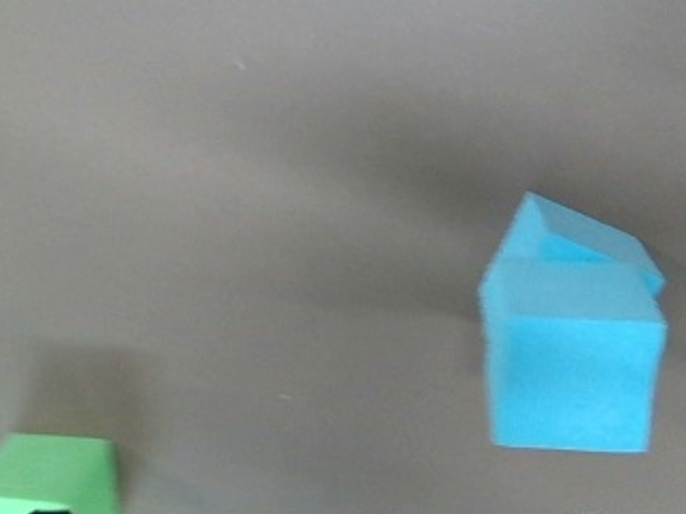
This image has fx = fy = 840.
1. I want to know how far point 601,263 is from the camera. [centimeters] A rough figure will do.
37
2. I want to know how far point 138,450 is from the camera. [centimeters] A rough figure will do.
51
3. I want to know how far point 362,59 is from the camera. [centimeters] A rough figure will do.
41
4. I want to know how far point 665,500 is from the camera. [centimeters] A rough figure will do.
48
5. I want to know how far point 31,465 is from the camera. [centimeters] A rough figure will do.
48
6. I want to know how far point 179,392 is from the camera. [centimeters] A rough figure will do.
49
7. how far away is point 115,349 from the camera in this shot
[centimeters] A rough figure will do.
48
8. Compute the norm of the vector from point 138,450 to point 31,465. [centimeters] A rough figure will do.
6
